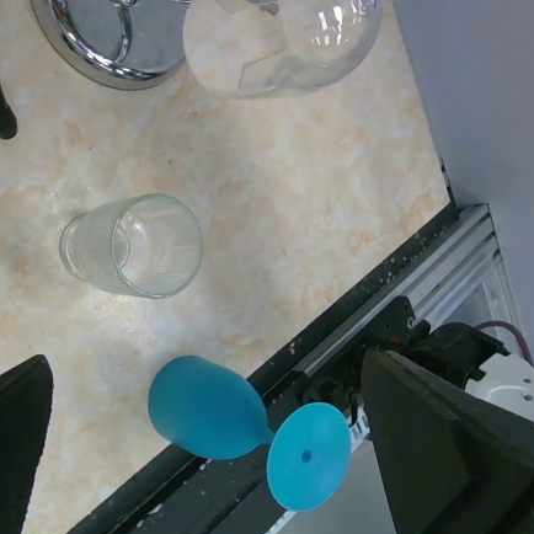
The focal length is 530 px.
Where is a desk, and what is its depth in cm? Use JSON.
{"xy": [274, 209], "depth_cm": 53.9}
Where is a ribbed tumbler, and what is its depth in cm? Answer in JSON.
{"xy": [133, 247], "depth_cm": 33.5}
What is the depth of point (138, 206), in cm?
33.4
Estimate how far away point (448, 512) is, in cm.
9.7
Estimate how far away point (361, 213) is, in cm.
60.9
